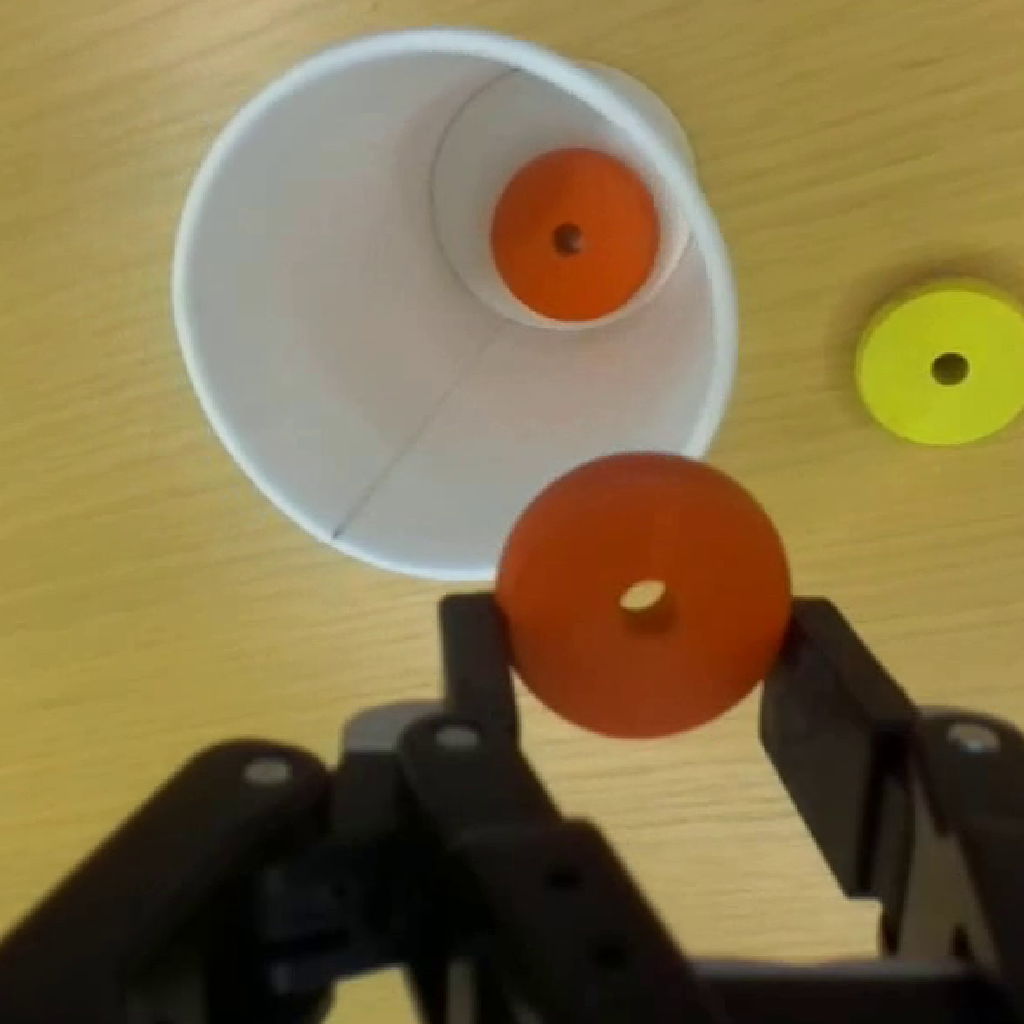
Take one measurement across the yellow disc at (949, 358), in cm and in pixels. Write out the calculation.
Actual size: about 3.6 cm
Edges: (949, 280), (949, 445)
Apparent size = 445 - 280 = 165 px
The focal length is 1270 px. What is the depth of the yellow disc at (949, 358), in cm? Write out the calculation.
Depth = focal length * actual size / apparent size = 1270 * 3.6 / 165 = 27.7 cm
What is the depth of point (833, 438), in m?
0.30
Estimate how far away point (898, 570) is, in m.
0.31
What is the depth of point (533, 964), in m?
0.09
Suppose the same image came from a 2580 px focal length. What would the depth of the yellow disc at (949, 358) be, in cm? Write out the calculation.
Depth = focal length * actual size / apparent size = 2580 * 3.6 / 165 = 56.3 cm
